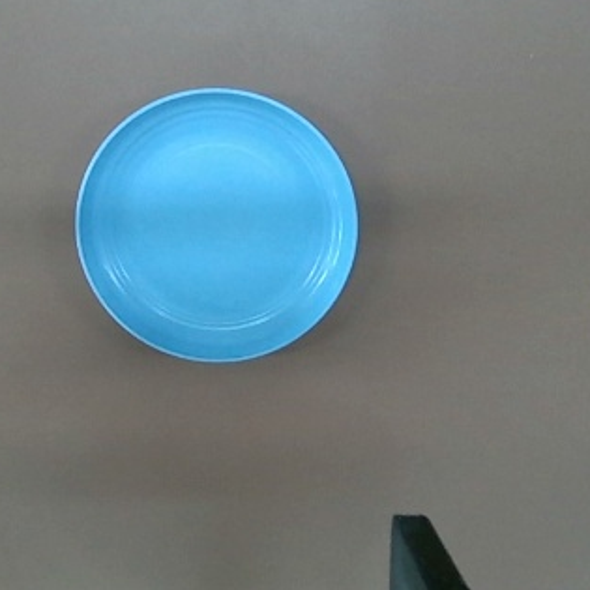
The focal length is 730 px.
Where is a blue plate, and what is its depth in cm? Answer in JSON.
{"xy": [216, 225], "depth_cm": 52.5}
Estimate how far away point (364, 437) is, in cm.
57.4
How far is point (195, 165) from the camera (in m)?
0.515
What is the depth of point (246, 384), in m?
0.564
